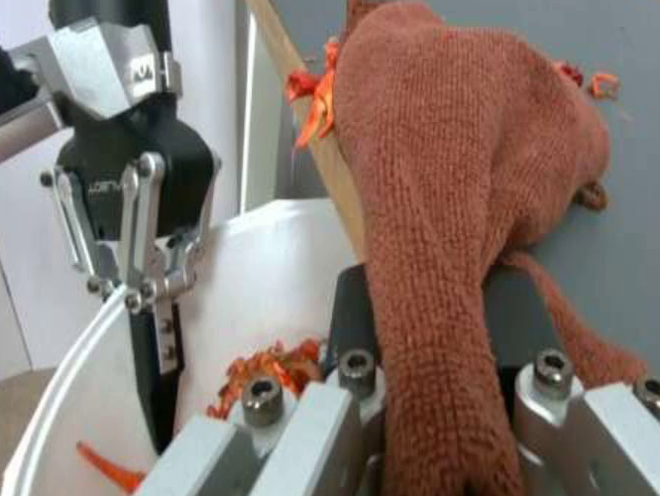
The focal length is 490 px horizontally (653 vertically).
Comparing the spot at pixel <290, 312> with the spot at pixel <118, 417>, the nearer to the camera is the spot at pixel <118, 417>.
The segment joining the spot at pixel <155, 350> and the spot at pixel <100, 57> has a length of 11.6 centimeters.
Taking depth into account, the spot at pixel <542, 407> and the spot at pixel <401, 331> are 2.8 centimeters apart.
The offset in depth of the spot at pixel <142, 309> relative to the spot at pixel <542, 407> is 18.4 centimeters.
The camera is separated from the spot at pixel <155, 350> by 27.5 centimeters.
In terms of distance to the camera, between the spot at pixel <401, 331> and the spot at pixel <100, 57> the larger belongs to the spot at pixel <100, 57>.
